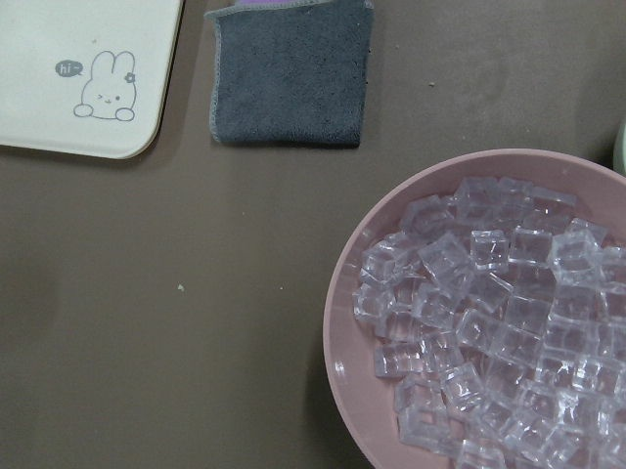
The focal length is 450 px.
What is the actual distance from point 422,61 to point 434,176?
15.0 cm

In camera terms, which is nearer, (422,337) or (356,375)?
(356,375)

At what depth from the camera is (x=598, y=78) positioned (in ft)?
1.095

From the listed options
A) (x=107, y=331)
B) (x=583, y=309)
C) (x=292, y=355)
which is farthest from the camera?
(x=107, y=331)

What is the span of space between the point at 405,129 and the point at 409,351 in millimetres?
169

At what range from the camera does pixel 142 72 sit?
39.7 cm

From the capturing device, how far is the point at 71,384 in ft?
1.240

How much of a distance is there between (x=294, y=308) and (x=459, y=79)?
219 millimetres

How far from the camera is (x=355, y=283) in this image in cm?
27.4

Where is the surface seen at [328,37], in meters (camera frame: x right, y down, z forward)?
(0.011, -0.158, 0.364)

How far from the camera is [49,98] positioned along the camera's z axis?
0.411 m

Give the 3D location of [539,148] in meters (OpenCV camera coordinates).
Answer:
(0.167, -0.063, 0.335)

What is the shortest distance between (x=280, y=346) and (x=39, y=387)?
0.214m

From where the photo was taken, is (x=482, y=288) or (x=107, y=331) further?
(x=107, y=331)

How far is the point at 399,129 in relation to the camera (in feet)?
1.164

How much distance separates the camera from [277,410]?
1.135ft

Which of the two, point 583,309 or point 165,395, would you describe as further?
point 165,395

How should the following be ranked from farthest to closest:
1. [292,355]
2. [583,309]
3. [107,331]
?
[107,331] > [292,355] > [583,309]

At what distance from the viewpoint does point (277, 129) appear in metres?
0.357

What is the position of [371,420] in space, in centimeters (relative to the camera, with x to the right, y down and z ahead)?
(3.3, 10.9, 26.2)

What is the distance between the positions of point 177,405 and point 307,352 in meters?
0.114

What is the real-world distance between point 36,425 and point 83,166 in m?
0.224

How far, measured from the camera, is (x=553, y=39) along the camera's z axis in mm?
343
